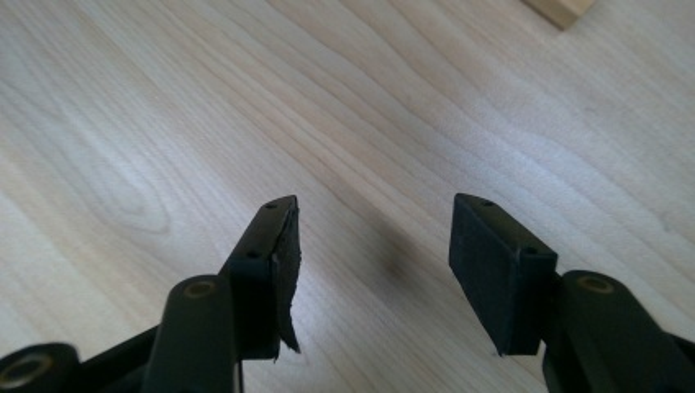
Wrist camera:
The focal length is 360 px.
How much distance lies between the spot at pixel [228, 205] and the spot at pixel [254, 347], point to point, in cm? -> 7.8
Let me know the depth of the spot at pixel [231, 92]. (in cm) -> 14.5
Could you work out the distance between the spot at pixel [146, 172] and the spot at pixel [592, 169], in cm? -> 17.5
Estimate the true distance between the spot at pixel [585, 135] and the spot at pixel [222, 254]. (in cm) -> 14.8
